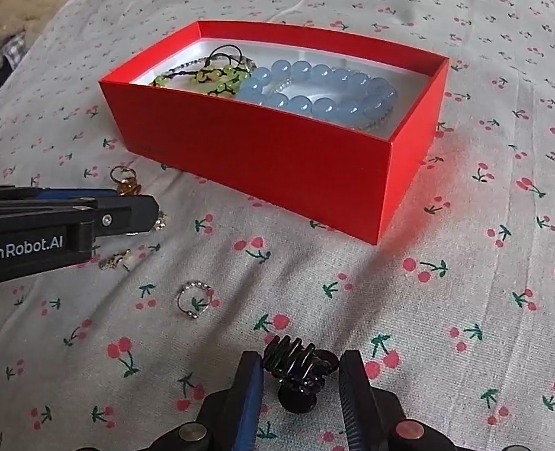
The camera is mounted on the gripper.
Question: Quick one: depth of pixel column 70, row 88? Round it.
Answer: approximately 32 cm

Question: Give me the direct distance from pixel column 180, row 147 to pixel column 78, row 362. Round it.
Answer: approximately 12 cm

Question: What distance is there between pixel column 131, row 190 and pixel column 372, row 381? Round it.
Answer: approximately 17 cm

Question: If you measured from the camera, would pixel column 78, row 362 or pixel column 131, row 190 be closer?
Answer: pixel column 78, row 362

